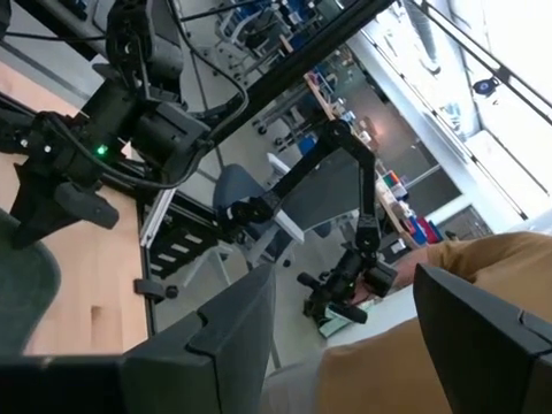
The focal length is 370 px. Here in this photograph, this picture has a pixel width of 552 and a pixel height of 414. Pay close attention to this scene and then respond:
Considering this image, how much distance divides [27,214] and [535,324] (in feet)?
1.521

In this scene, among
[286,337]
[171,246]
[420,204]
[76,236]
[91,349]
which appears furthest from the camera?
[420,204]

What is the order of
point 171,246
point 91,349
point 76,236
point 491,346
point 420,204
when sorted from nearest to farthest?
1. point 491,346
2. point 91,349
3. point 76,236
4. point 171,246
5. point 420,204

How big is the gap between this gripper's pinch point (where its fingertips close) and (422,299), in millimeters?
23

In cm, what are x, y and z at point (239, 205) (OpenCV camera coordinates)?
(-8.7, -0.4, 94.0)

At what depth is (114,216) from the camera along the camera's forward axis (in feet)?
1.300

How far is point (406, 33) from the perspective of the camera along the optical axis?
5060 millimetres

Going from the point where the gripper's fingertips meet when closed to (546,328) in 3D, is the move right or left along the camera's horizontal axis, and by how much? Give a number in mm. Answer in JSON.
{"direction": "right", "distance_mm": 29}

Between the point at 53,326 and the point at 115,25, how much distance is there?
359 mm

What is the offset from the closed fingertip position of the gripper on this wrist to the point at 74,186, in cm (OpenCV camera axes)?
(-21.4, -4.0, 26.9)

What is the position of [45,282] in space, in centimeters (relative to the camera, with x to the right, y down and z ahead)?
(-26.6, 8.7, 45.2)

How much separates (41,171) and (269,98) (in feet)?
1.276

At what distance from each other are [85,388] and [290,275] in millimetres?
3279

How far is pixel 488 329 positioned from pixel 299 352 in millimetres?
2785

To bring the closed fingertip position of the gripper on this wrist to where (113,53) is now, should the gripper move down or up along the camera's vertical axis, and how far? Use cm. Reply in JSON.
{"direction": "up", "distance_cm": 17.8}

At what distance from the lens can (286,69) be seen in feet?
2.116

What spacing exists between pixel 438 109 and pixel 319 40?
16.103 feet

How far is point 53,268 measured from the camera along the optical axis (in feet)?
1.509

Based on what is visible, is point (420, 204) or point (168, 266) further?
point (420, 204)

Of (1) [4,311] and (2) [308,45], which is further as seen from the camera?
(2) [308,45]

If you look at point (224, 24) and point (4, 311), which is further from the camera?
point (224, 24)

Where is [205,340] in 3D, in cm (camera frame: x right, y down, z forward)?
(-1.2, 2.3, 6.4)

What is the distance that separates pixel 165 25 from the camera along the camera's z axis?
16.25 inches

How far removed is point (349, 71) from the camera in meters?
5.244

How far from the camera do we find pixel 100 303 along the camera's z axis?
553 millimetres

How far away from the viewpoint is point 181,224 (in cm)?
88.3

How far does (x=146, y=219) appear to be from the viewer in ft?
2.335
